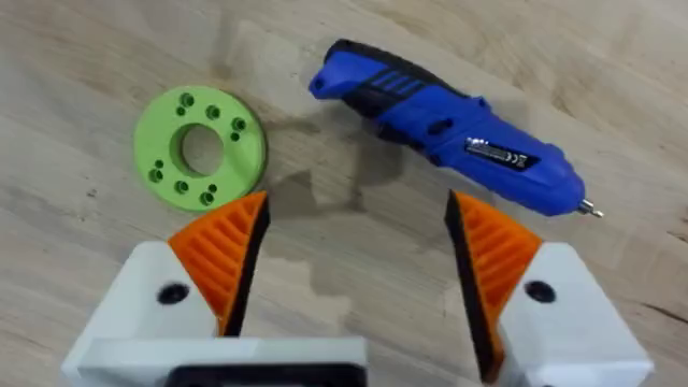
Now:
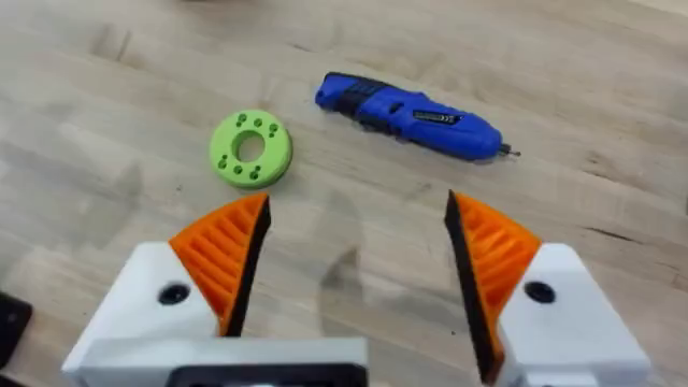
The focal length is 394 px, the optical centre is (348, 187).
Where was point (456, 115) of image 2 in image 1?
[530, 155]
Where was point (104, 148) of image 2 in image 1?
out of view
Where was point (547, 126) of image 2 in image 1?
[643, 162]
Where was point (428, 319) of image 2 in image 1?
out of view
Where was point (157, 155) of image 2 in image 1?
[52, 137]
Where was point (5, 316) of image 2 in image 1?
out of view
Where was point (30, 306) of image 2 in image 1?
out of view
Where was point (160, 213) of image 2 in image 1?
[66, 229]
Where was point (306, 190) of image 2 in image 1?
[285, 218]
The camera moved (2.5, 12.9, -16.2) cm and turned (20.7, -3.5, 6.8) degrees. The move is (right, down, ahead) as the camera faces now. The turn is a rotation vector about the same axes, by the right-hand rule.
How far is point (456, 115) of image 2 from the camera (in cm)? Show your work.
Match in image 1: (530, 155)
Lens distortion: small
With the camera's turn undone = (530, 155) rotated by (-20.7, 3.5, -6.8) degrees = (569, 277)
Parallax in y = 277 - 115 = 162 px
Pixels from centre = 277 - 187 = 90 px
Depth = (focal length · move down - pixels from centre · move ahead) / parallax = (394 · 12.9 - 90 · (-16.2)) / 162 = (5082.6 - (-1458)) / 162 = 6540.6 / 162 = 40.4 cm
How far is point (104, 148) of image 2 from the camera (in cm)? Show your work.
Match in image 1: out of view, so can't triangulate
Depth ≈ 44.9 cm
